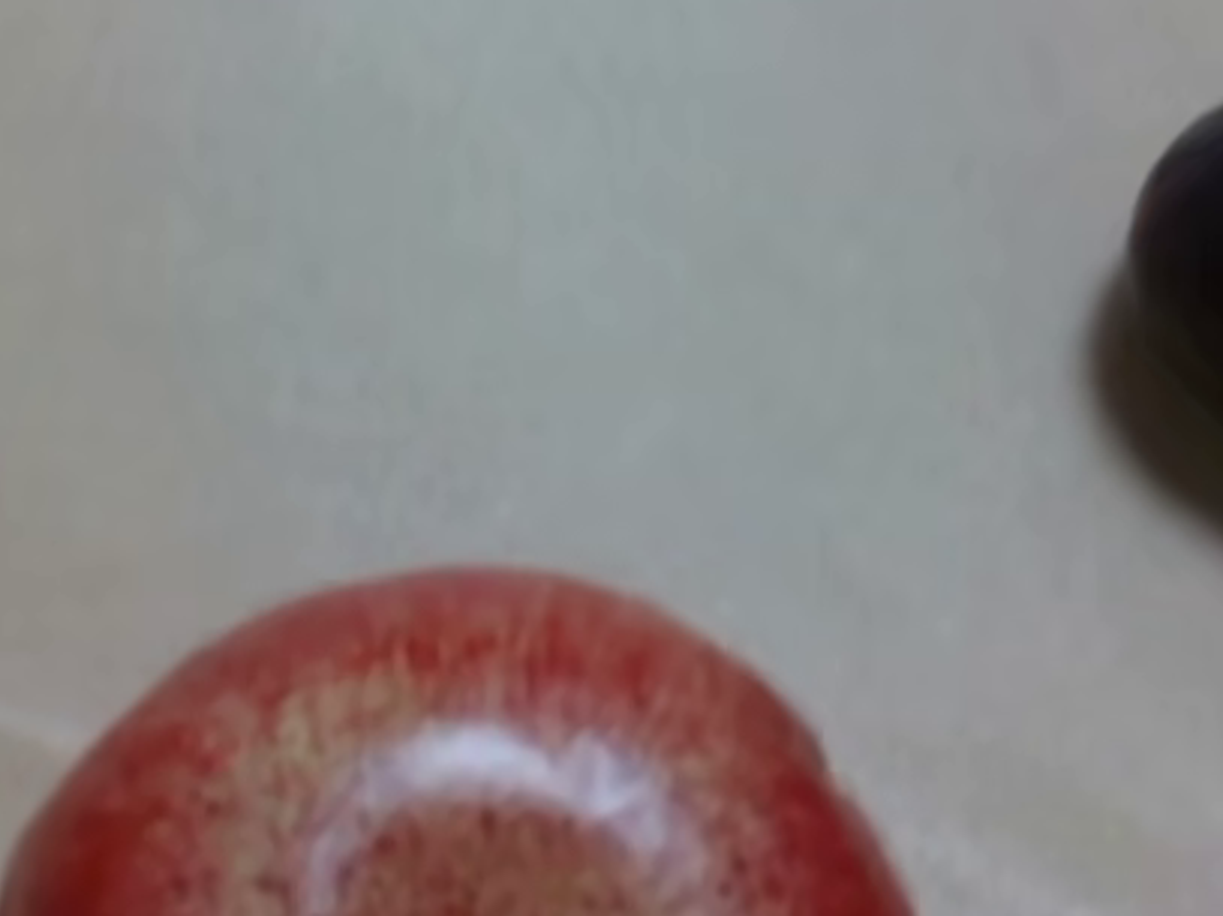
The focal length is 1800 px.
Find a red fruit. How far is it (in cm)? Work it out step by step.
Position in the image: (437, 812)
Opposite edges: (43, 815), (857, 815)
Size in pixels = 857 - 43 = 814 px
Real size: about 5.9 cm
Depth = focal length * real size / size in pixels = 1800 * 5.9 / 814 = 13.0 cm
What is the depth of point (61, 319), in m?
0.215
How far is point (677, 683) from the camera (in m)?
0.129
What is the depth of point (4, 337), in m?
0.213
